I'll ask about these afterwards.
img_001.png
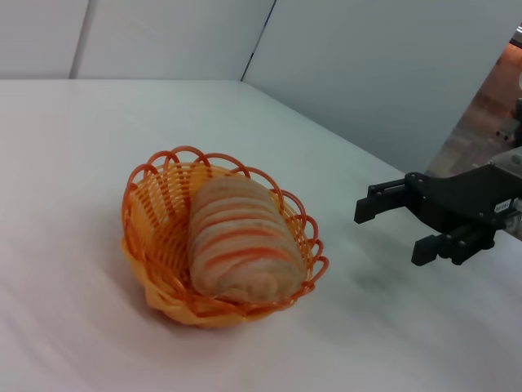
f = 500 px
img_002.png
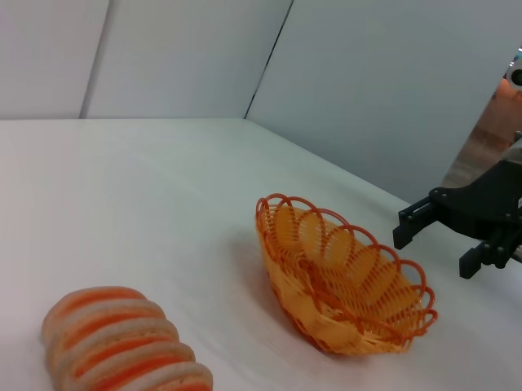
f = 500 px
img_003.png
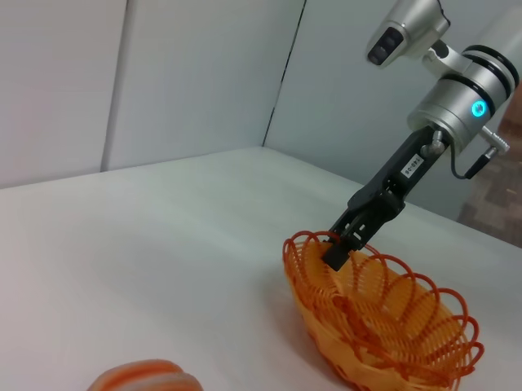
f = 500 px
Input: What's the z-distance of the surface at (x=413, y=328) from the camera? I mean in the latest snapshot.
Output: 38.3 centimeters
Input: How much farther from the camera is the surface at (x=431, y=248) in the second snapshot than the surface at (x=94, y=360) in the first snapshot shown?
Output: 40.7 centimeters
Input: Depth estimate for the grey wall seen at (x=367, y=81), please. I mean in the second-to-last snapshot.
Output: 84.0 centimeters
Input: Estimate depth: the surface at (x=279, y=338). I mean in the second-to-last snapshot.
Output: 33.2 centimeters
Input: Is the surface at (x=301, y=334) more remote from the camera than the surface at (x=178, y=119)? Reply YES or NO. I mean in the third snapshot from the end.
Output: NO
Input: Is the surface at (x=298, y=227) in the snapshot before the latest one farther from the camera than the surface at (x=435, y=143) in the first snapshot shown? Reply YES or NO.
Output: NO
